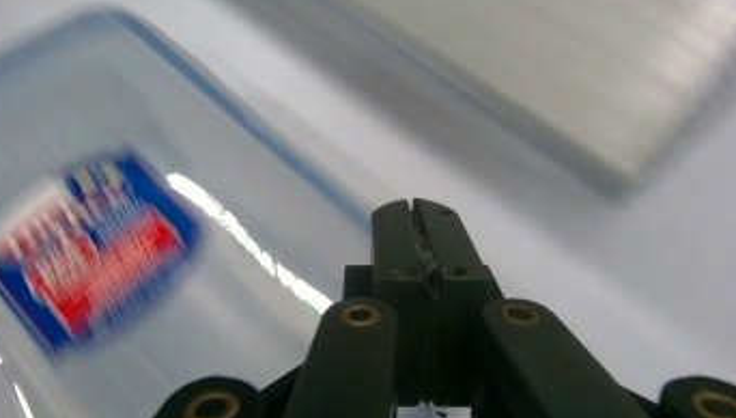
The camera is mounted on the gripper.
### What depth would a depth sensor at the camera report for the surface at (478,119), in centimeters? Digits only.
25.1

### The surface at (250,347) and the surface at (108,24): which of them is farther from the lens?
surface at (108,24)

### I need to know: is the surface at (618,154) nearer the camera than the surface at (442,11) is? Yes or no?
Yes

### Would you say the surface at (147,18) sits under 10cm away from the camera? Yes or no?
No

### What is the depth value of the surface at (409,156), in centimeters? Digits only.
24.0

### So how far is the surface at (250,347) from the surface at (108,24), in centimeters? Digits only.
20.8

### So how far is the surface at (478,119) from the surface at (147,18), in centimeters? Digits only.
20.1

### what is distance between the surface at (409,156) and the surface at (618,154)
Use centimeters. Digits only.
10.3

